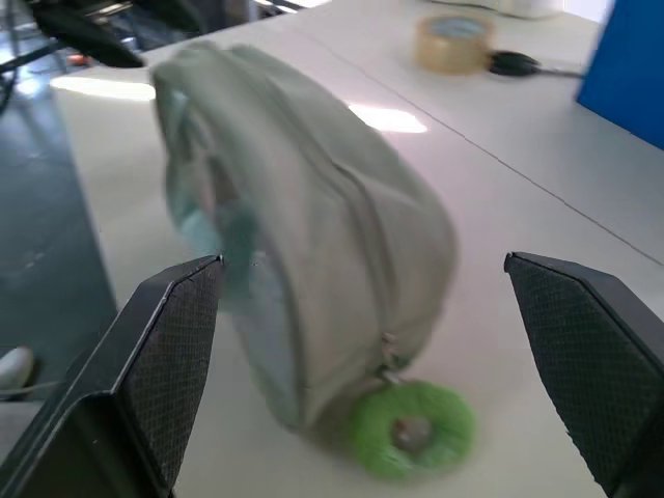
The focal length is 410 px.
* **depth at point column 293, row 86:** 23.3 centimeters
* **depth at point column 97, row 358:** 6.0 centimeters
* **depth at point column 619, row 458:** 6.3 centimeters
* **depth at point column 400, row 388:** 22.7 centimeters
